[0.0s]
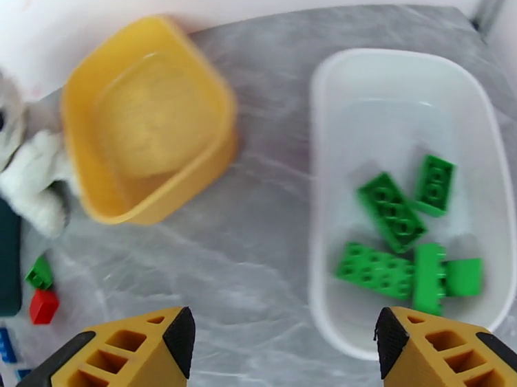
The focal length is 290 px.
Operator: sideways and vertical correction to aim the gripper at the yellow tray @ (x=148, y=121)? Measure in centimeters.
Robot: left 15.4, up 0.6
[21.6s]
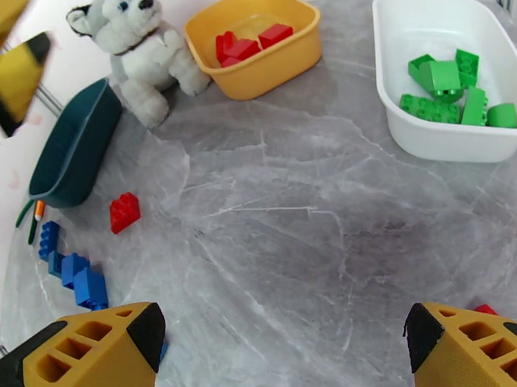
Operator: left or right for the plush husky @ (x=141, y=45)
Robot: left
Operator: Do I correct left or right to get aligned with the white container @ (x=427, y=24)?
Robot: right
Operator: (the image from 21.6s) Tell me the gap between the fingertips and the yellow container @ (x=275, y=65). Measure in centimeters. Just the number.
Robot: 28.7
